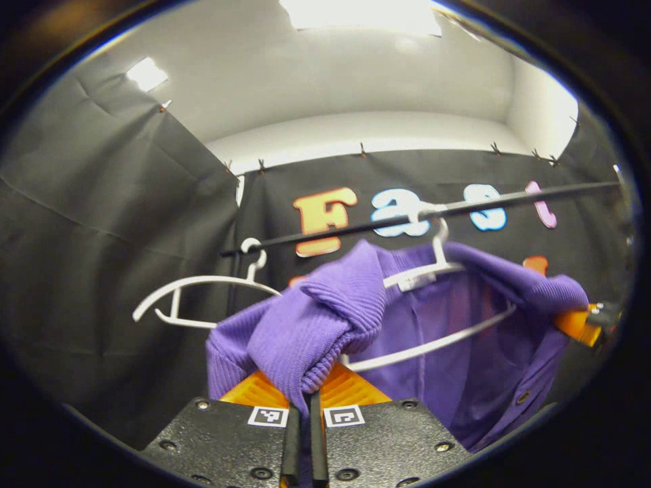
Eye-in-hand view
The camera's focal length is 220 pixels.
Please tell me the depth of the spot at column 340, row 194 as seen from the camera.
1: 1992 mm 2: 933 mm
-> 2: 933 mm
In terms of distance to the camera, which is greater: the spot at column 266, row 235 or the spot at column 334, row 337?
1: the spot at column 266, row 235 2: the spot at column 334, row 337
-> 1: the spot at column 266, row 235
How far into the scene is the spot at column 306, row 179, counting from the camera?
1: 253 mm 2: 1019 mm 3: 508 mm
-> 2: 1019 mm
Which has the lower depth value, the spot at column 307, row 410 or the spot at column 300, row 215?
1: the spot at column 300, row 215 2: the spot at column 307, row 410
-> 2: the spot at column 307, row 410
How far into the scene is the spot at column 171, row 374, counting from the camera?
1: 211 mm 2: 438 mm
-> 2: 438 mm
